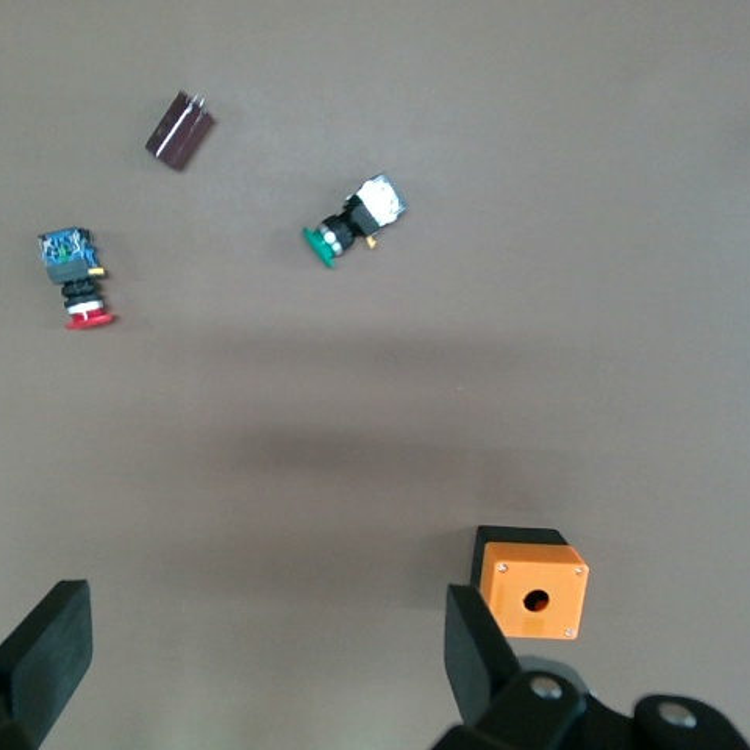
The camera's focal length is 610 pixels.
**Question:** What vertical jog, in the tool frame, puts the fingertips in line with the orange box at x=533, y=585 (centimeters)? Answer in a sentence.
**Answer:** It's 15.1 cm down.

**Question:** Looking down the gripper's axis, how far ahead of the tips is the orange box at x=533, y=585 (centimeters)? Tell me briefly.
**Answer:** About 31.8 cm, forward only.

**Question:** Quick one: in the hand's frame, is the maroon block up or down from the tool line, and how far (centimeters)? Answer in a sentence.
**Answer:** I'd say 21.6 cm up.

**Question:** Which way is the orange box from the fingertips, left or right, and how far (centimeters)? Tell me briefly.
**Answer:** Just about 19.7 cm right.

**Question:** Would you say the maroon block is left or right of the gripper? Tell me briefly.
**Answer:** Confirmed: left.

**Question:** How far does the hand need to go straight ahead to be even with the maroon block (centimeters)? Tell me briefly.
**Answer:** Roughly 32.0 cm.

